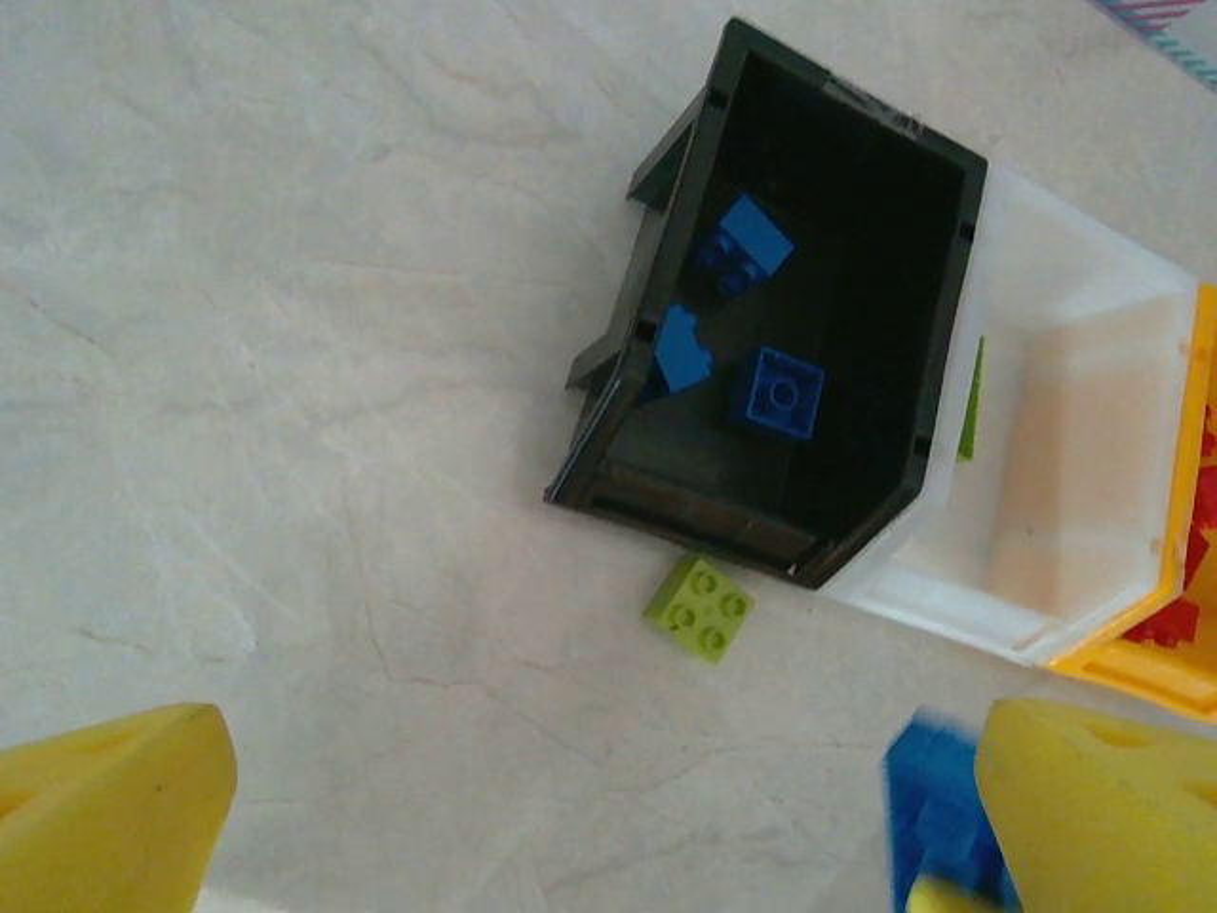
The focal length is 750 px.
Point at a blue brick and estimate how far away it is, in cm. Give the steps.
Position in the image: (780, 388)
Endpoints: (736, 382), (817, 402)
Span in the image = √((817 - 736)² + (402 - 382)²) = 83 px
Real span ≈ 3.6 cm
Distance = focal length × real span / span in the image = 750 × 3.6 / 83 = 32.5 cm
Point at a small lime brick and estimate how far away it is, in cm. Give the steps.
Position in the image: (698, 607)
Endpoints: (664, 581), (734, 633)
Span in the image = √((734 - 664)² + (633 - 581)²) = 87 px
Real span ≈ 3.5 cm
Distance = focal length × real span / span in the image = 750 × 3.5 / 87 = 30.2 cm
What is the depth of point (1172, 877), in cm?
6.3
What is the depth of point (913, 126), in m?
0.283
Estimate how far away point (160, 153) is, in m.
0.272
